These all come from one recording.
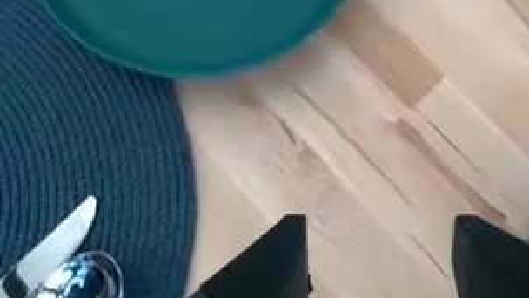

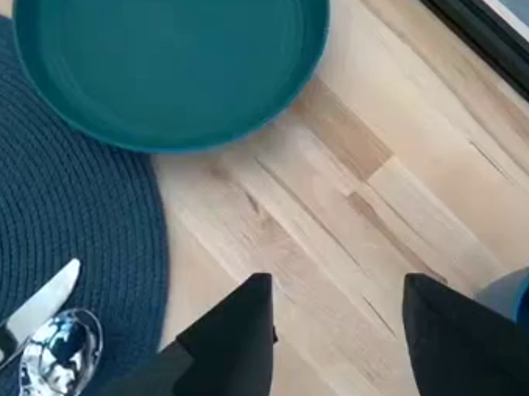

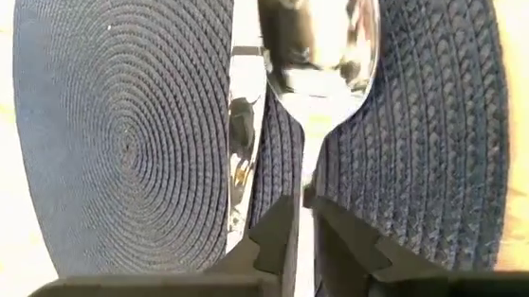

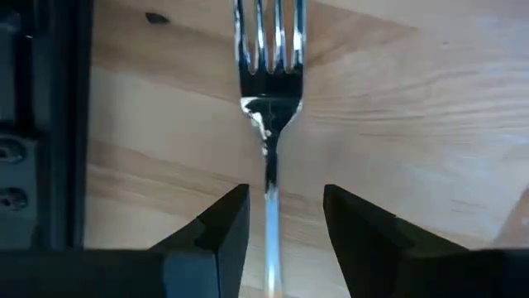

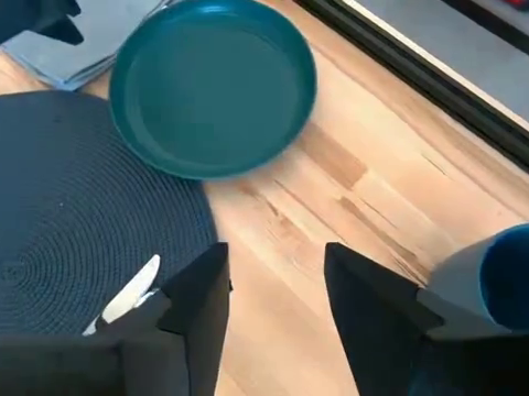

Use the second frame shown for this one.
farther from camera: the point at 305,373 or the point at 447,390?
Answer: The point at 305,373 lies farther out.
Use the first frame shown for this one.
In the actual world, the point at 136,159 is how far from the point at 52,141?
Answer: Roughly 1.9 inches.
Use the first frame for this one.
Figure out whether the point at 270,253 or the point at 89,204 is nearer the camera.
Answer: Should be the point at 270,253.
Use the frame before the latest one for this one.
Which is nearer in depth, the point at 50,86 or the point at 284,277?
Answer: Looks like the point at 50,86.
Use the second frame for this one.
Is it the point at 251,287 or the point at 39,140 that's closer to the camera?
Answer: the point at 251,287
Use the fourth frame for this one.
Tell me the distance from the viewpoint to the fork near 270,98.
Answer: 4.1 inches, roughly.
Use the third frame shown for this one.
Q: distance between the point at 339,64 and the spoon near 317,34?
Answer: Approximately 0.5 inches.
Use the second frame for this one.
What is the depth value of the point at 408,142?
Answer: Somewhere near 13.4 inches.
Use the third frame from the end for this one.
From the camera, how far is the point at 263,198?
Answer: About 5.4 inches from the camera.
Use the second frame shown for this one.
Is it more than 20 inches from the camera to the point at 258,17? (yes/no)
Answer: No
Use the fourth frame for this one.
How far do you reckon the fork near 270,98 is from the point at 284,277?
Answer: Estimated: 3.6 inches.
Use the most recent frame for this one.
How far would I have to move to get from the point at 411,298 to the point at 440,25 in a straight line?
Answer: 64.2 inches
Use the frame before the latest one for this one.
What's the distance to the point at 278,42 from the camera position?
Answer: I'd estimate 4.0 inches.
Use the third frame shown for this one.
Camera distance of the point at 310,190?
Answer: About 4.8 inches.
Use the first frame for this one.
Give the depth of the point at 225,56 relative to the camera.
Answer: I'd say 13.3 inches.
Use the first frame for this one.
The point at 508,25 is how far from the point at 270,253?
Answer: It's about 12.0 inches.
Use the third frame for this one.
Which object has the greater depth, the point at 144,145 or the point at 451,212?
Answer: The point at 144,145, by depth.
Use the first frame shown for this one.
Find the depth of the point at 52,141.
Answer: Somewhere near 13.3 inches.
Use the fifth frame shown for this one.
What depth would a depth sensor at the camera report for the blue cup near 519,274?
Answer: Estimated at 11.2 inches.
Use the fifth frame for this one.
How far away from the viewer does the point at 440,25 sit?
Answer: Approximately 55.3 inches.
